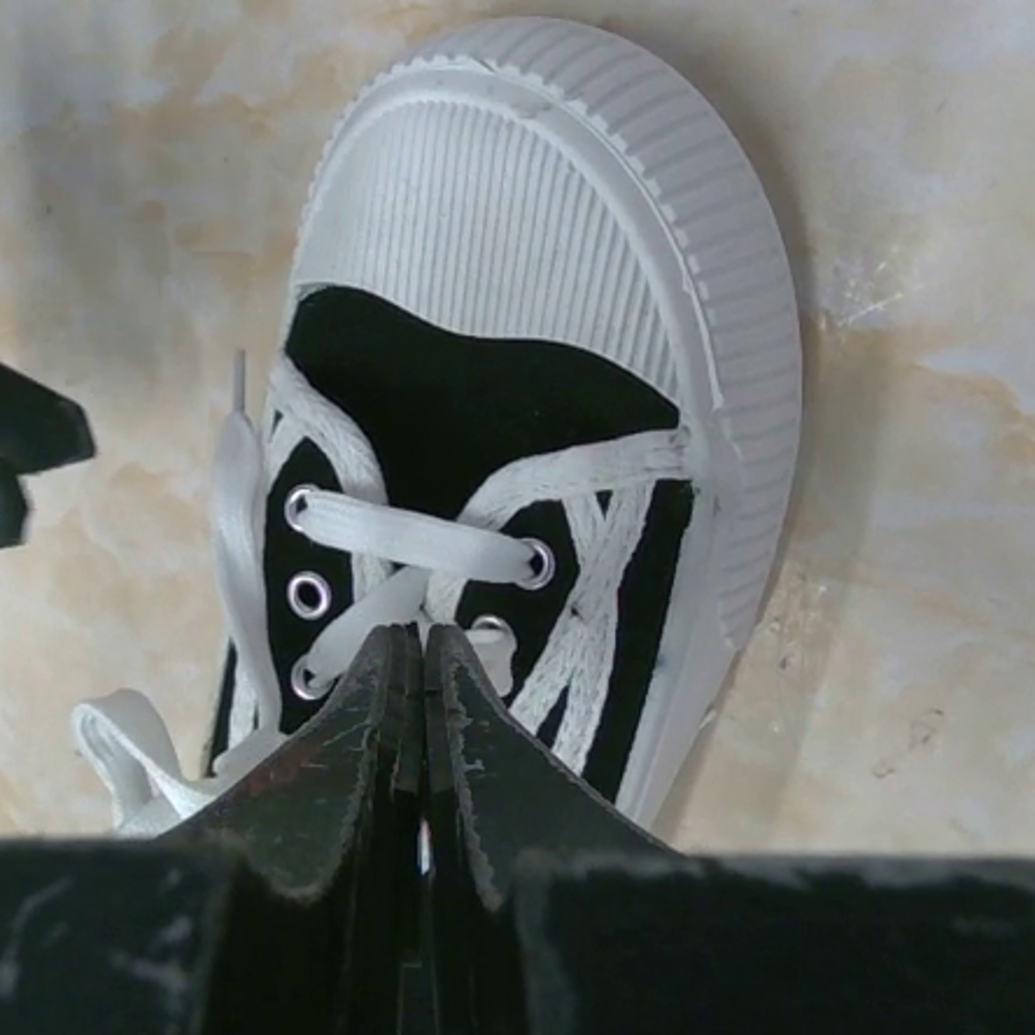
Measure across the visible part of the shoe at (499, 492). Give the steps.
True size ≈ 9.5 cm
Endpoints: (269, 390), (759, 608)
Size in the image = √((759 - 269)² + (608 - 390)²) = 536 px
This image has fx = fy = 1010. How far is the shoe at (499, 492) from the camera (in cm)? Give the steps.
Distance from the camera = focal length · true size / size in the image = 1010 · 9.5 / 536 = 17.9 cm
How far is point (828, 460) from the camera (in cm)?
18.0
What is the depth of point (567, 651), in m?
0.165
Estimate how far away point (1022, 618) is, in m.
0.169
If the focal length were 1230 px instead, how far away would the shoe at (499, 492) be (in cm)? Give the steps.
Distance from the camera = focal length · true size / size in the image = 1230 · 9.5 / 536 = 21.8 cm
